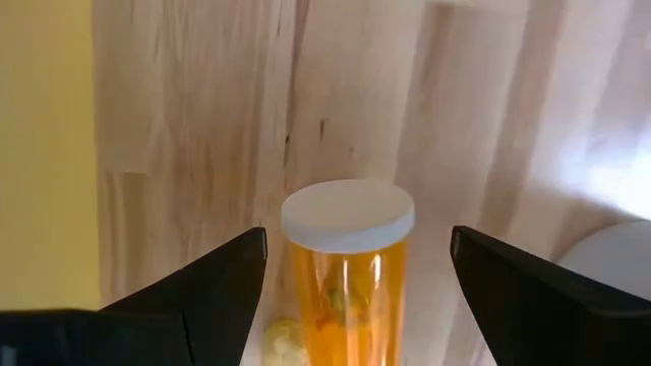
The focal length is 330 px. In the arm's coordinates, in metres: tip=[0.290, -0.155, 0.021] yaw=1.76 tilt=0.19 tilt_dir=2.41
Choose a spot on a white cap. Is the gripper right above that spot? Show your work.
White cap: pixel (348, 211)
Spot straight below the gripper: (364, 237)
Offset right in the picture ≈ -0.005 m
Offset up in the picture ≈ 0.009 m
Picture right, in the arm's axes = (cos(yaw), sin(yaw)) = (cos(1.76), sin(1.76)) = (-0.188, 0.982)
Picture up, in the arm's axes = (-sin(yaw), cos(yaw)) = (-0.982, -0.188)
Move = offset right × picture right + offset up × picture up = -0.005 × (-0.188, 0.982) + 0.009 × (-0.982, -0.188) = (-0.008, -0.007) m
New position = tip + move = (0.290, -0.155) + (-0.008, -0.007) = (0.282, -0.162) m
Distance to move = √((-0.008)² + (-0.007)²) = 0.011 m
Lined up (within 0.02 m)? 0.011 < 0.02, so yes
